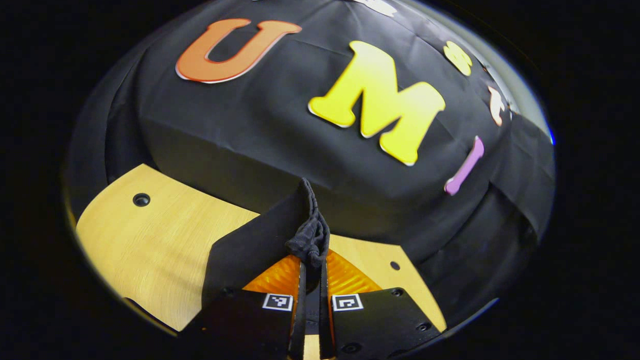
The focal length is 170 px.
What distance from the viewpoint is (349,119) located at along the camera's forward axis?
1.180 feet

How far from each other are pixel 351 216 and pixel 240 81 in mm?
537

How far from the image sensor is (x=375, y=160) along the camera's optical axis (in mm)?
419

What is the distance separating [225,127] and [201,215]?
0.26 metres

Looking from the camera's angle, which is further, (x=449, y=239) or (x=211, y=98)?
(x=449, y=239)

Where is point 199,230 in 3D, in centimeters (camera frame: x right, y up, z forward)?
(-28.2, -13.2, 29.2)

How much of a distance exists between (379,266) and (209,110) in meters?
0.76

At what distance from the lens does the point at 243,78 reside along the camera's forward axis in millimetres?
280

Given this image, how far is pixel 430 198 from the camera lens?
539 mm

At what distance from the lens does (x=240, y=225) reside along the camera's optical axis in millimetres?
389

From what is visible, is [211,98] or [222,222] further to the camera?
[222,222]

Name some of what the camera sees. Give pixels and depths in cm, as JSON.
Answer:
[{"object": "bunched cuffs", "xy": [308, 238], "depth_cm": 12.0}]

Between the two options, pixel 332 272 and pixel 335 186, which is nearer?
pixel 332 272

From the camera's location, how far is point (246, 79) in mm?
282

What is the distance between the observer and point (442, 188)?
0.52m

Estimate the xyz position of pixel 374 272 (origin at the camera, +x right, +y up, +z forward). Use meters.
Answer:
(0.189, -0.360, 0.462)

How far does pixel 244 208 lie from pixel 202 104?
1.172 feet

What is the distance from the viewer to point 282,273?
94mm
